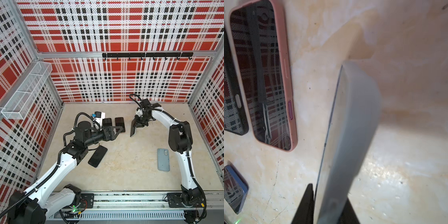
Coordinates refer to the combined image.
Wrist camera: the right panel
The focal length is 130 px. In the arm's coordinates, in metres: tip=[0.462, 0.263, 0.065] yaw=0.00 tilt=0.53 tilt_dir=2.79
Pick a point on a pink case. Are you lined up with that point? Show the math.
Pink case: at (263, 76)
Where the gripper would land: (345, 155)
Offset right in the image ≈ -0.094 m
Offset up in the image ≈ 0.074 m
Image right, in the arm's axes = (cos(yaw), sin(yaw)) = (cos(0.00), sin(0.00)) = (1.000, 0.000)
Image up, in the arm's axes = (-sin(yaw), cos(yaw)) = (0.000, 1.000)
Move = offset right × image right + offset up × image up = -0.094 × (1.000, 0.000) + 0.074 × (0.000, 1.000) = (-0.094, 0.074) m
Target = tip + move = (0.462, 0.263) + (-0.094, 0.074) = (0.368, 0.337) m
Distance to move = √((-0.094)² + 0.074²) = 0.120 m
Lined up (within 0.02 m)? 0.120 ≥ 0.02, so no
